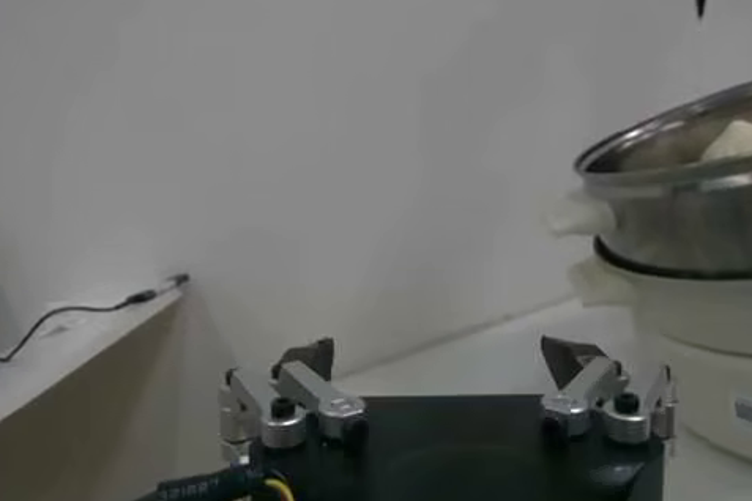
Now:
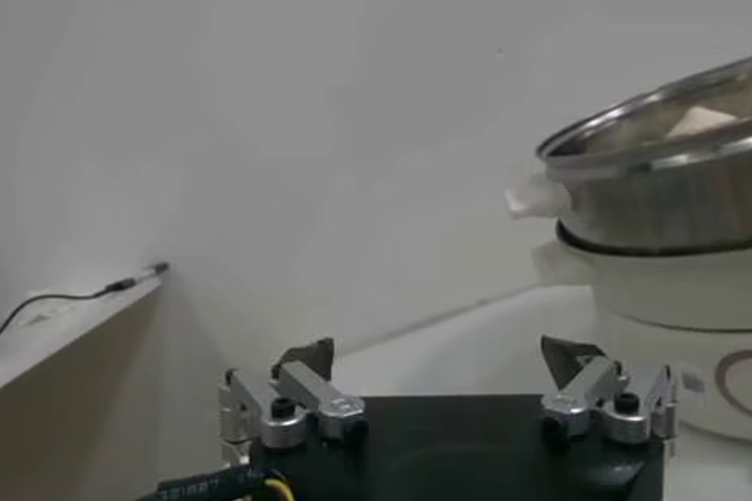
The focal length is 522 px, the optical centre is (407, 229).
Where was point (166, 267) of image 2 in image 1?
[186, 278]
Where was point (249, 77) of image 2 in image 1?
[273, 89]
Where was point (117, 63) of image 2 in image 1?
[140, 75]
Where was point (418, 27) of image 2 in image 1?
[443, 38]
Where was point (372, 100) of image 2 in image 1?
[396, 111]
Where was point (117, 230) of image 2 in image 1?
[138, 242]
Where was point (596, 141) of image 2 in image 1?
[634, 154]
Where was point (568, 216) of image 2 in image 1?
[611, 235]
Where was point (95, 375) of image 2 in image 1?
[114, 387]
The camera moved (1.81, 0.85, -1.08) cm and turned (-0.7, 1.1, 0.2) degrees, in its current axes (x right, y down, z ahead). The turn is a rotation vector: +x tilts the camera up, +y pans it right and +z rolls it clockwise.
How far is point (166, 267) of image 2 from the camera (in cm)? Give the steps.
In image 1: (186, 278)
Lens distortion: small
With the camera's turn undone = (186, 278) rotated by (0.7, -1.1, -0.2) degrees = (174, 273)
Parallax in x = 174 - 166 = 8 px, too small to triangulate
Depth by eye ≈ 75.0 cm
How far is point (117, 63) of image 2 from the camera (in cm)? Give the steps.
In image 1: (140, 75)
Lens distortion: small
With the camera's turn undone = (140, 75) rotated by (0.7, -1.1, -0.2) degrees = (126, 67)
Parallax in x = 126 - 117 = 9 px, too small to triangulate
Depth by eye ≈ 68.5 cm
